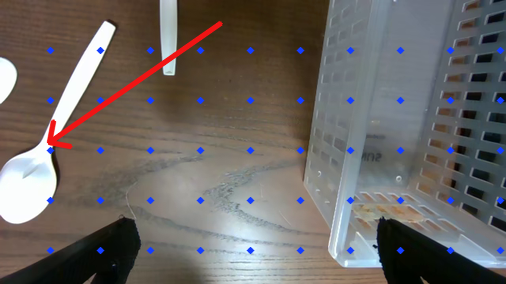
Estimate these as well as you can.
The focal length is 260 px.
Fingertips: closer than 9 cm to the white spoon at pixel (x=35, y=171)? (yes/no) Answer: No
